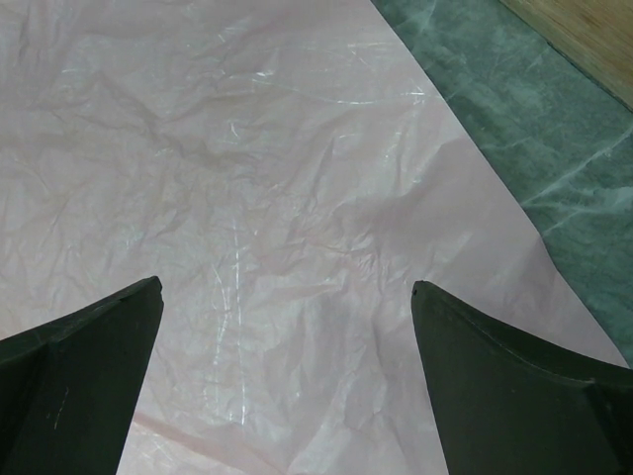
Depth ordering question: the spot at <39, 50> in front of the spot at <621, 375> relative to the camera? True or false?
Answer:
False
Depth ordering question: the spot at <610, 122> in front of the spot at <520, 455> relative to the camera? True or false?
Answer:
False
What distance separates the spot at <39, 50> from the spot at <331, 379>?
Answer:
33.0 cm
